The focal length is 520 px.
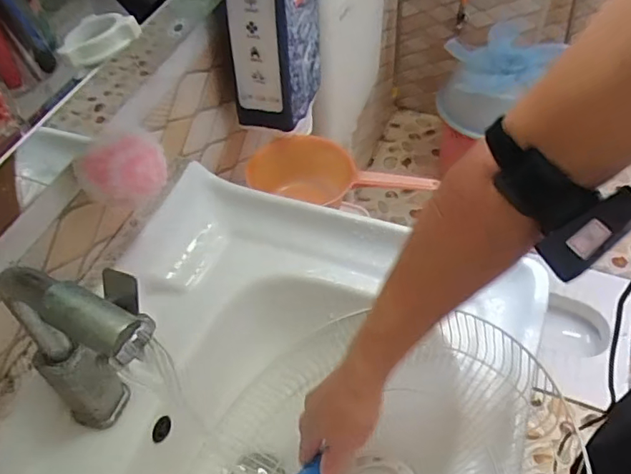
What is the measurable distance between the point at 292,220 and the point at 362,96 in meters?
0.469

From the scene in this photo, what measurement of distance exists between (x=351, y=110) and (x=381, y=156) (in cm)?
80.9

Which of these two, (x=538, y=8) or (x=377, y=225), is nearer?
(x=377, y=225)

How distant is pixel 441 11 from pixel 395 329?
1483mm

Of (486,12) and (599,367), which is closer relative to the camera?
(599,367)

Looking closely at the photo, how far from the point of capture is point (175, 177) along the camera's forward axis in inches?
26.55

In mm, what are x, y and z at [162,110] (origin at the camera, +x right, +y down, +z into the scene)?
(-188, -155, 640)

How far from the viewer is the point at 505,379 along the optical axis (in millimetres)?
492

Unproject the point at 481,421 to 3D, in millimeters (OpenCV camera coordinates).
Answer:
(158, 175, 496)

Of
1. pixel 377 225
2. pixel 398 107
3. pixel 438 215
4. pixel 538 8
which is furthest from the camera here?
pixel 398 107

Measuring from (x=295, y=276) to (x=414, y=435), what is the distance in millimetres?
227

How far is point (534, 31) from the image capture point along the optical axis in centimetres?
160.9

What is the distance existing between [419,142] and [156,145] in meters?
1.419

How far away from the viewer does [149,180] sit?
20.23 inches

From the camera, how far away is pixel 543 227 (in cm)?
36.3

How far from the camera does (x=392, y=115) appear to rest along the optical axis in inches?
74.37

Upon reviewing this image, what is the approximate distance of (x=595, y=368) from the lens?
4.243ft

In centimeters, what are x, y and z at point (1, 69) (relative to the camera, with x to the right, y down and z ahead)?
(-20.0, -10.6, 33.1)

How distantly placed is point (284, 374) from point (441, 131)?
1.383 meters

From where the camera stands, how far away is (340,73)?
3.013 ft

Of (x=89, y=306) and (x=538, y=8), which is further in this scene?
(x=538, y=8)

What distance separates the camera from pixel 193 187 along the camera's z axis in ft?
2.195

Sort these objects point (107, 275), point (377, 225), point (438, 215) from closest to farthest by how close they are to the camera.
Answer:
point (438, 215) < point (107, 275) < point (377, 225)
